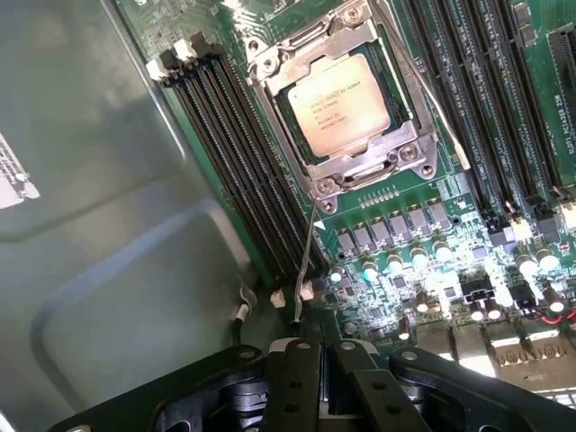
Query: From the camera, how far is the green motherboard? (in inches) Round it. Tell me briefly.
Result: 7 inches, roughly.
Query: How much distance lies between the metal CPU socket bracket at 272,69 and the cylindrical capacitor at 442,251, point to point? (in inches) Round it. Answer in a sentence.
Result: It comes to 5 inches.
